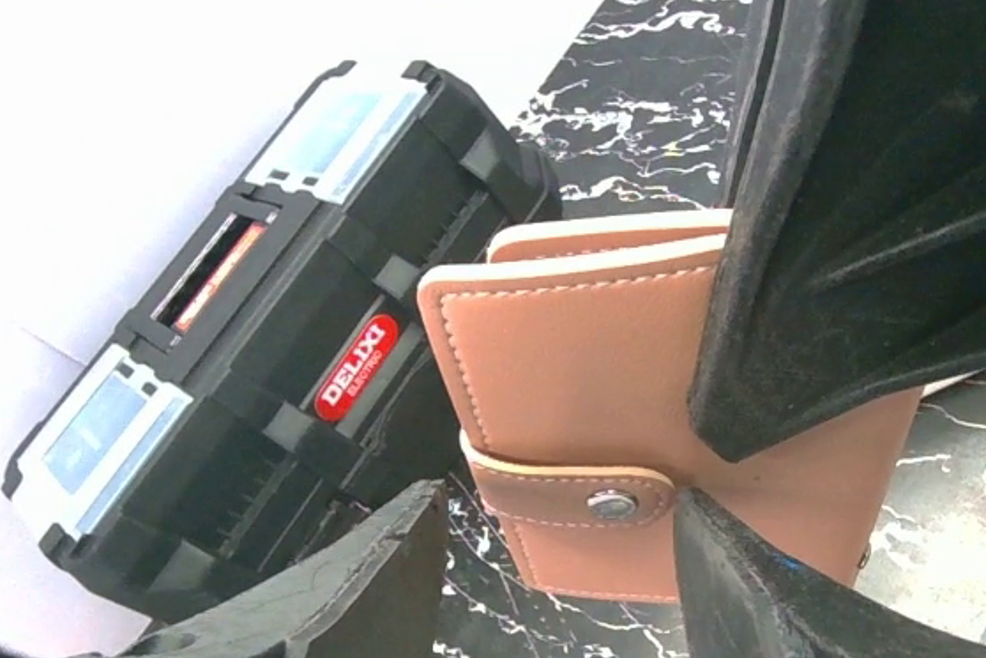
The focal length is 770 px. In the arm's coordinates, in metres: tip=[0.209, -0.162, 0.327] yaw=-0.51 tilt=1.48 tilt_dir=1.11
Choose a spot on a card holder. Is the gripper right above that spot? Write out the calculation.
Card holder: at (562, 324)
Going straight down, the gripper lands at: (555, 501)
Offset right in the image ≈ 0.021 m
Offset up in the image ≈ 0.007 m
Image right, in the arm's axes = (cos(yaw), sin(yaw)) = (cos(-0.51), sin(-0.51)) = (0.873, -0.488)
Image up, in the arm's axes = (-sin(yaw), cos(yaw)) = (0.488, 0.873)
Move = offset right × image right + offset up × image up = 0.021 × (0.873, -0.488) + 0.007 × (0.488, 0.873) = (0.022, -0.004) m
New position = tip + move = (0.209, -0.162) + (0.022, -0.004) = (0.231, -0.166) m
Distance to move = √(0.022² + (-0.004)²) = 0.022 m
Lined up (within 0.02 m)? 0.022 ≥ 0.02, so no
